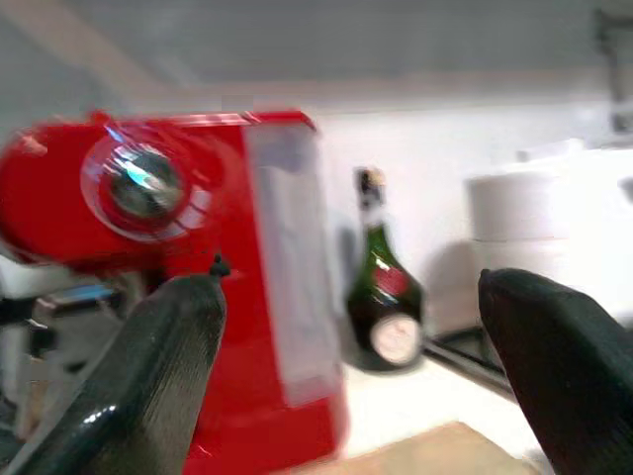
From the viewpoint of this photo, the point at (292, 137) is 310mm away.
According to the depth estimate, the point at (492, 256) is 445mm from the camera.
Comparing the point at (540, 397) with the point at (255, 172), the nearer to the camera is the point at (540, 397).
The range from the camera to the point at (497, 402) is 372mm.
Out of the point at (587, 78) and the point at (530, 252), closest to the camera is the point at (530, 252).
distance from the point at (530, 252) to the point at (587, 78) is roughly 583mm
